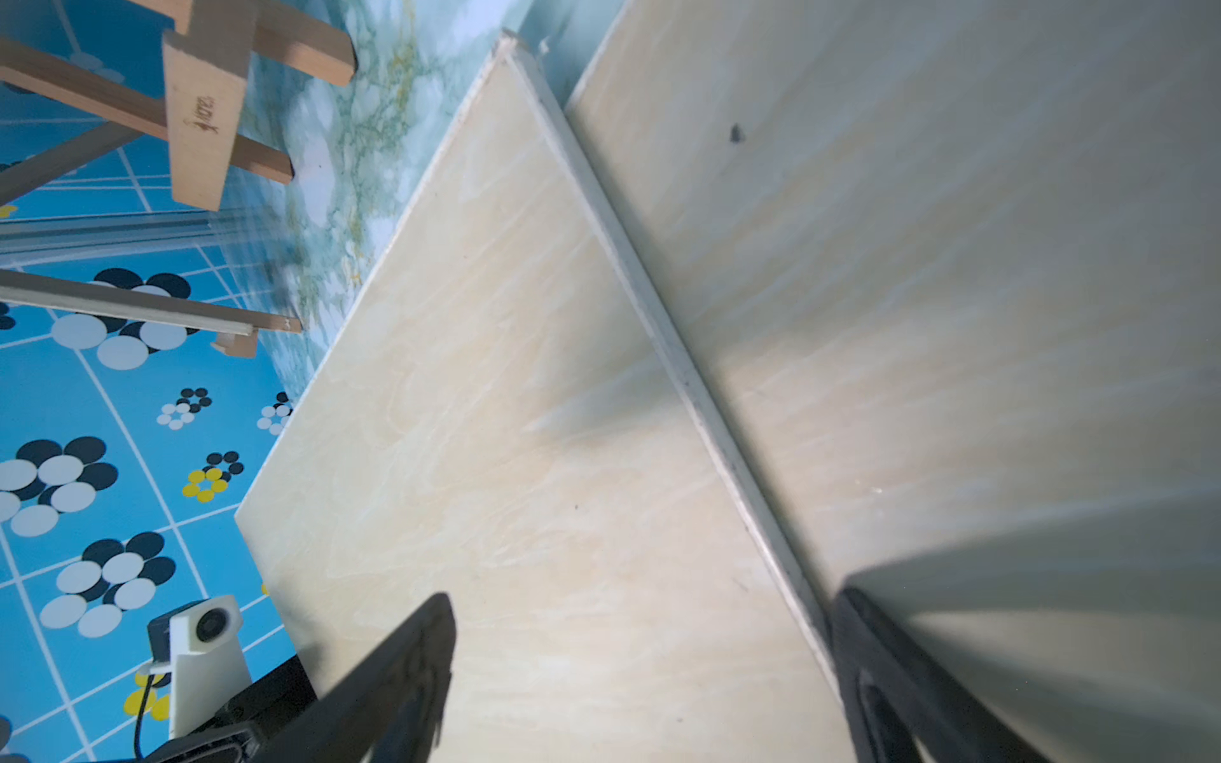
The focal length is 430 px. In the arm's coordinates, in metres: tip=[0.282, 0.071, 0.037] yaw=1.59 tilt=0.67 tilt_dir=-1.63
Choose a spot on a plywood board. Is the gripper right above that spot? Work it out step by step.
Plywood board: at (913, 192)
Where the gripper would land: (697, 545)
Error right in the picture ~ 0.031 m
Error up in the picture ~ 0.082 m
Picture right, in the arm's axes = (cos(yaw), sin(yaw)) = (cos(1.59), sin(1.59)) = (-0.019, 1.000)
Picture up, in the arm's axes = (-sin(yaw), cos(yaw)) = (-1.000, -0.019)
Move = error right * picture right + error up * picture up = 0.031 * (-0.019, 1.000) + 0.082 * (-1.000, -0.019) = (-0.083, 0.029) m
Goal = tip + move = (0.282, 0.071) + (-0.083, 0.029) = (0.199, 0.100) m
Length of the move = sqrt((-0.083)**2 + 0.029**2) = 0.088 m
Lined up (within 0.02 m)? 0.088 >= 0.02, so no
